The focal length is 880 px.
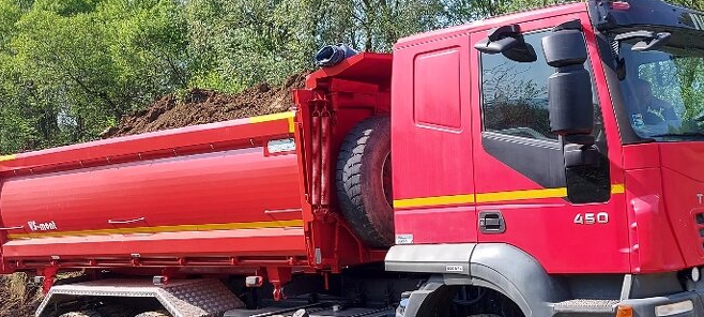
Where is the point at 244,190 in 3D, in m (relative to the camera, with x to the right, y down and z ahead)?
(-0.79, 0.24, 6.70)

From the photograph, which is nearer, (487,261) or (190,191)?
(487,261)

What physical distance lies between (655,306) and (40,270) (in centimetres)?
661

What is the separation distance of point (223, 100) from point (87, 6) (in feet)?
103

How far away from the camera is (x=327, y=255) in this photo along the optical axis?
20.6 ft

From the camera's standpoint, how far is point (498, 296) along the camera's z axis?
220 inches

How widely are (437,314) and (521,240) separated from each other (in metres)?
0.99

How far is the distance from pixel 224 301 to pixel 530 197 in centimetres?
329

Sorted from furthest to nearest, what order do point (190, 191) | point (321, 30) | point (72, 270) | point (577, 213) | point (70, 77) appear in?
point (70, 77), point (321, 30), point (72, 270), point (190, 191), point (577, 213)

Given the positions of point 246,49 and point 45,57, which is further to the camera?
point 45,57

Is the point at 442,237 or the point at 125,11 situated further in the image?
the point at 125,11

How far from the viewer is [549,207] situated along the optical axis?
16.3 feet

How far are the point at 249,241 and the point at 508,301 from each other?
2205 millimetres

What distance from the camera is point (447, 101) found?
5.57 m

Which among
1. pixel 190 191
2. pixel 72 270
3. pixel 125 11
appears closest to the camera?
pixel 190 191

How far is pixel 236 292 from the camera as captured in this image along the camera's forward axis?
7.53 meters

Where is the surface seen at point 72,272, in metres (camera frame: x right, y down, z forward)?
(-2.74, 1.14, 8.99)

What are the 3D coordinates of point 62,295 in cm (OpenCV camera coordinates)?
(-270, 129, 856)

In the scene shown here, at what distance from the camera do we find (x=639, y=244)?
462 centimetres

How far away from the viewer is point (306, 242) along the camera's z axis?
6297 millimetres

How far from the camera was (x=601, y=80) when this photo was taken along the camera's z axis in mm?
4838

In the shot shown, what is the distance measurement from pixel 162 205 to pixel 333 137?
74.2 inches

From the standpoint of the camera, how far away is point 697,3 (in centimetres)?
2269
